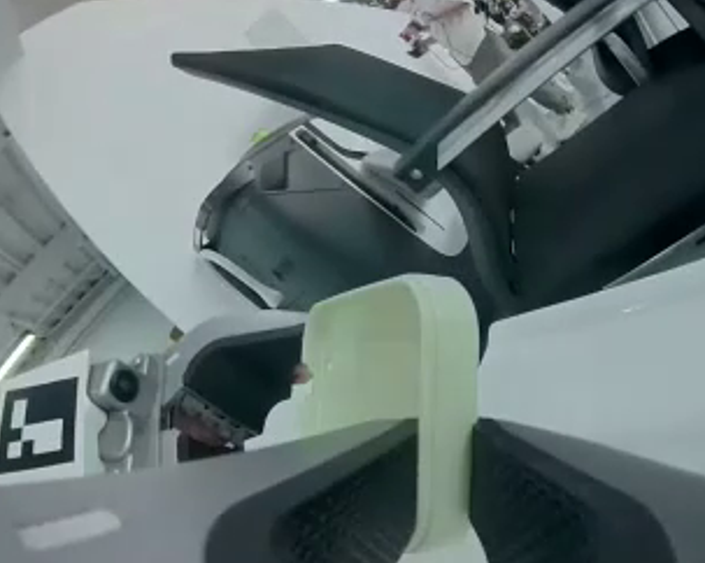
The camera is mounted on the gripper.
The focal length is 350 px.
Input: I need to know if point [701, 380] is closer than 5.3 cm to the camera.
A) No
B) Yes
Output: A
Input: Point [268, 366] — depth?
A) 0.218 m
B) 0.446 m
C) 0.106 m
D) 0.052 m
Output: A
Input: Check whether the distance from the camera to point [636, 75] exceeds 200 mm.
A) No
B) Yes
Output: B
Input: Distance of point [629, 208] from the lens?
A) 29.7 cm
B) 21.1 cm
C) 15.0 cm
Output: A
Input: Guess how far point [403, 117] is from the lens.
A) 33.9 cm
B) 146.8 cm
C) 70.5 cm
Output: A
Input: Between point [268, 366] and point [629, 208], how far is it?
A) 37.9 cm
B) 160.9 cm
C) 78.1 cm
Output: A
